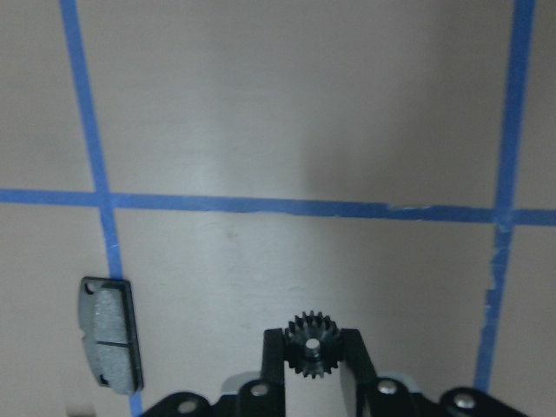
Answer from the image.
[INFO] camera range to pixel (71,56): 23.2 cm
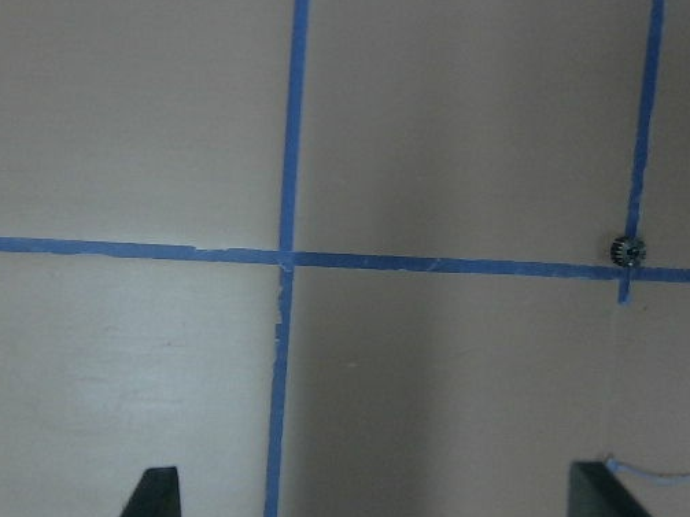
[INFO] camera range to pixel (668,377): 47.2 cm
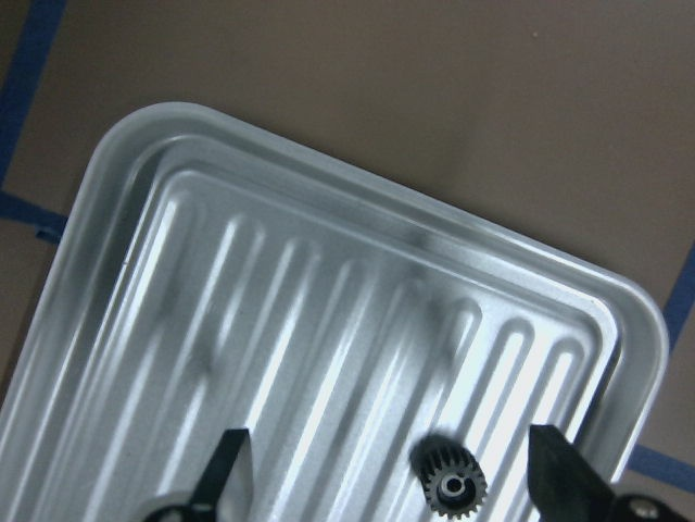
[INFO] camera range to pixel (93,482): 17.4 cm
